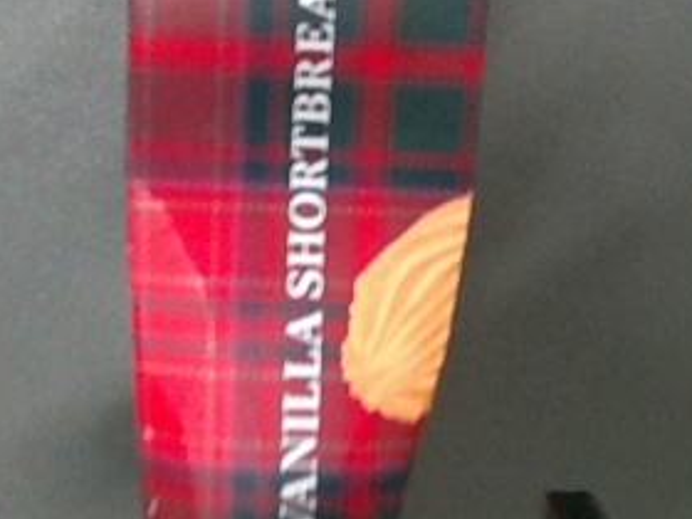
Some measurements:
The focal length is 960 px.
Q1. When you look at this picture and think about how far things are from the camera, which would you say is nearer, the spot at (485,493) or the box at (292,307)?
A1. Going with the box at (292,307).

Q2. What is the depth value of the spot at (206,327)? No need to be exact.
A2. The spot at (206,327) sits about 11 cm away.

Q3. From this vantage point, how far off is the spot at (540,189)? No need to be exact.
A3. The camera is 21 cm from the spot at (540,189).

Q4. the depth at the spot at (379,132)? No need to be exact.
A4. Roughly 11 cm from the viewpoint.

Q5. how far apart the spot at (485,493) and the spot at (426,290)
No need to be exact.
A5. Around 12 cm.

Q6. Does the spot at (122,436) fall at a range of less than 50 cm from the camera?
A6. yes

